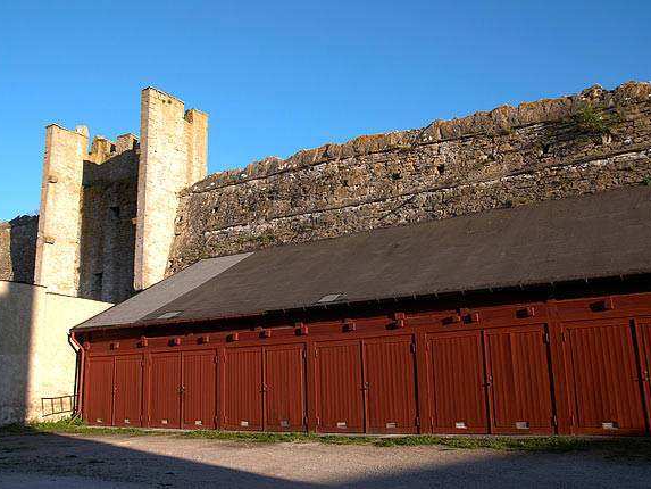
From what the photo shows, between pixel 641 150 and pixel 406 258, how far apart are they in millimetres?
6659

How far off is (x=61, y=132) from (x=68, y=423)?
45.5 ft

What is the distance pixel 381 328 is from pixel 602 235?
182 inches

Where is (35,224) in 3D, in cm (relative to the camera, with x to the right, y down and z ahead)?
(-1358, -93, 2917)

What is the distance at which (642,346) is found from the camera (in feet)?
32.9

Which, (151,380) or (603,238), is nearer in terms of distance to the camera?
(603,238)

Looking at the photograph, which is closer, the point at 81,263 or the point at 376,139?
the point at 376,139

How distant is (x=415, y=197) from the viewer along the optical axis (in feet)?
60.5

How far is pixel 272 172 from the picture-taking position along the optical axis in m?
21.9

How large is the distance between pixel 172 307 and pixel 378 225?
662 cm

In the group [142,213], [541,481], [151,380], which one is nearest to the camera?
[541,481]

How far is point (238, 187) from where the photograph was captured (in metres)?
22.7

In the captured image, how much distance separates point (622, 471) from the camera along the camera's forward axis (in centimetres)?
736

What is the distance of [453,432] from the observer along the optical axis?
11307mm

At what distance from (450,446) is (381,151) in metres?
11.3

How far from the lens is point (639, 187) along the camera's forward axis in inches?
562

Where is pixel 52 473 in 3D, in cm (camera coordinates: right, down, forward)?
(-377, 316, 860)

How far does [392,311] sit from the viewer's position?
482 inches

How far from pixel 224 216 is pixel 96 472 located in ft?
47.4

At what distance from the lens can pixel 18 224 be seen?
29939 millimetres

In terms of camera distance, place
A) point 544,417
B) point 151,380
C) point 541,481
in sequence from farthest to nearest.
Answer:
point 151,380
point 544,417
point 541,481

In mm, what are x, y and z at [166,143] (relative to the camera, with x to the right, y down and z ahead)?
(-6045, -3821, 23651)
